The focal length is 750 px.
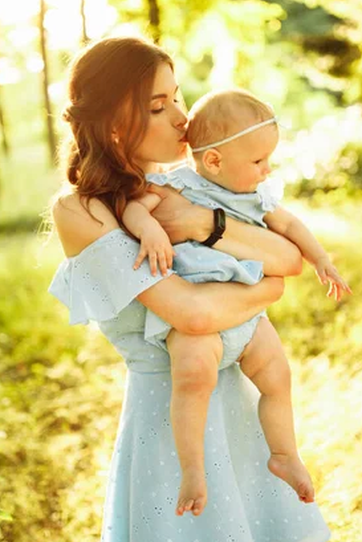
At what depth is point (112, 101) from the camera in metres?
2.17

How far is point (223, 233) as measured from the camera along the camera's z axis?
2.24 metres

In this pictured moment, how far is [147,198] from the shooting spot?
7.28 feet

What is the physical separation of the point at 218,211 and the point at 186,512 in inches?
34.9

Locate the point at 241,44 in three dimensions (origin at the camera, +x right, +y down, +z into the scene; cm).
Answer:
(92, -343, 1123)

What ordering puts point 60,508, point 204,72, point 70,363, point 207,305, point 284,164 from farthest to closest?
1. point 204,72
2. point 284,164
3. point 70,363
4. point 60,508
5. point 207,305

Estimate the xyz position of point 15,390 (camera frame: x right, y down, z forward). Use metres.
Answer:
(-1.23, 0.88, 5.58)

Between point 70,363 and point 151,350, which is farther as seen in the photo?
point 70,363

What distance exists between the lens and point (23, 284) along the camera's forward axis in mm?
7597

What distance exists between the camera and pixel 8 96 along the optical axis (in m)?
40.9

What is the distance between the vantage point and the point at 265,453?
2420 mm

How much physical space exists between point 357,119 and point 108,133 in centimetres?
1447

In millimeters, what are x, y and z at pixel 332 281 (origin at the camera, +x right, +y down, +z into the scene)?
(487, 34, 2422)

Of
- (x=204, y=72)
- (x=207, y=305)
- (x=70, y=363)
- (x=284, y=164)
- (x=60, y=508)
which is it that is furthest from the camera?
(x=204, y=72)

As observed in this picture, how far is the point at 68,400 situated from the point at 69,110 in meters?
3.33

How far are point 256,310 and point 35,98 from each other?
40751 mm

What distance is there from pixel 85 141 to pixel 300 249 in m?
0.77

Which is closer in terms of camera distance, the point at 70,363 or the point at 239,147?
the point at 239,147

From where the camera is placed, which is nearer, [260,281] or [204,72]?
[260,281]

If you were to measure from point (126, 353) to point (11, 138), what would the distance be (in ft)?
121

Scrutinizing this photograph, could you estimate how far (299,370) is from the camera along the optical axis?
488 cm

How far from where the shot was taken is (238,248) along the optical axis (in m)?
2.26

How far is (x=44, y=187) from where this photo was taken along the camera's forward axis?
17454 mm
